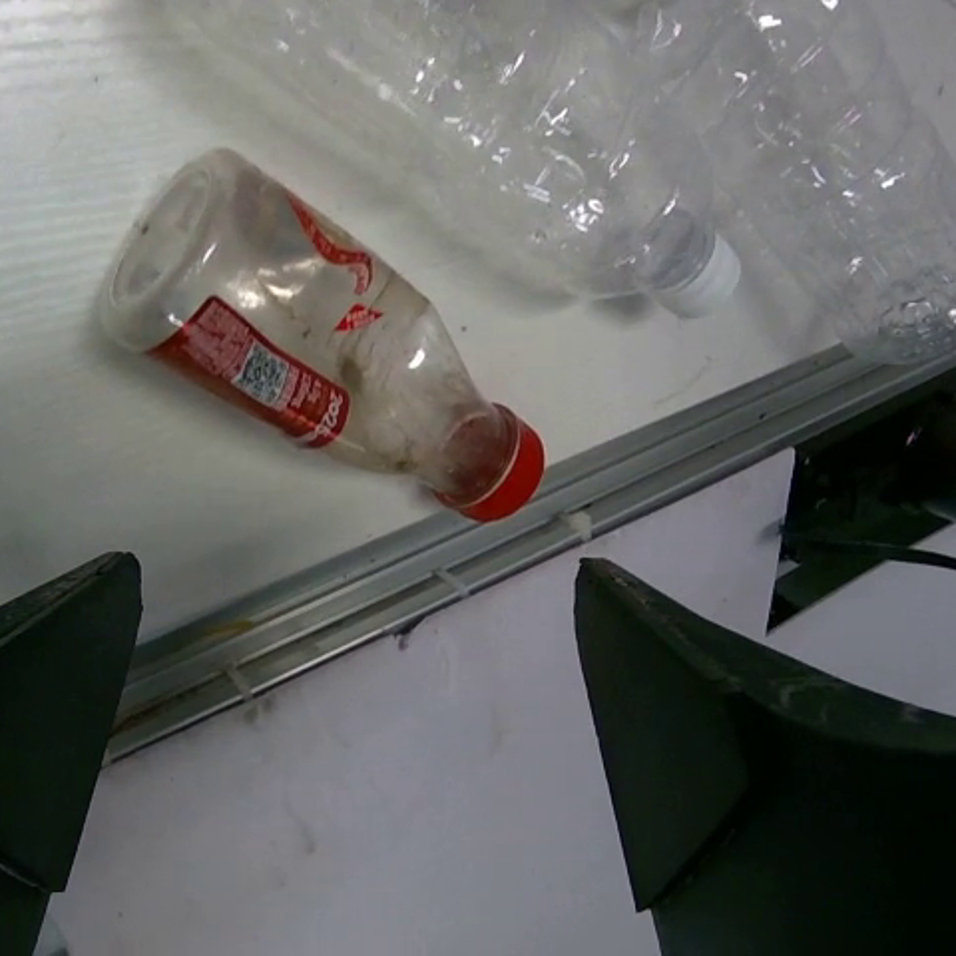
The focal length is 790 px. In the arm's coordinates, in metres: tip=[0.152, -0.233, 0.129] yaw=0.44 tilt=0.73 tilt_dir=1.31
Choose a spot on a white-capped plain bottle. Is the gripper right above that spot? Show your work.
White-capped plain bottle: at (522, 130)
Where the gripper would land: (182, 428)
Gap right in the image ≈ 0.123 m
Gap up in the image ≈ 0.089 m
Image right, in the arm's axes = (cos(yaw), sin(yaw)) = (cos(0.44), sin(0.44)) = (0.905, 0.426)
Image up, in the arm's axes = (-sin(yaw), cos(yaw)) = (-0.426, 0.905)
Move = gap right * image right + gap up * image up = 0.123 * (0.905, 0.426) + 0.089 * (-0.426, 0.905) = (0.073, 0.133) m
New position = tip + move = (0.152, -0.233) + (0.073, 0.133) = (0.225, -0.100) m
Distance to move = sqrt(0.073^2 + 0.133^2) = 0.152 m
Lined up (within 0.02 m)? 0.152 >= 0.02, so no
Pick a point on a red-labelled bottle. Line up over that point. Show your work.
Red-labelled bottle: at (239, 287)
Where the gripper would land: (182, 428)
Gap right in the image ≈ 0.003 m
Gap up in the image ≈ 0.047 m
Image right, in the arm's axes = (cos(yaw), sin(yaw)) = (cos(0.44), sin(0.44)) = (0.905, 0.426)
Image up, in the arm's axes = (-sin(yaw), cos(yaw)) = (-0.426, 0.905)
Move = gap right * image right + gap up * image up = 0.003 * (0.905, 0.426) + 0.047 * (-0.426, 0.905) = (-0.017, 0.044) m
New position = tip + move = (0.152, -0.233) + (-0.017, 0.044) = (0.135, -0.189) m
Distance to move = sqrt((-0.017)^2 + 0.044^2) = 0.047 m
Lined up already (within 0.02 m)? 0.047 >= 0.02, so no
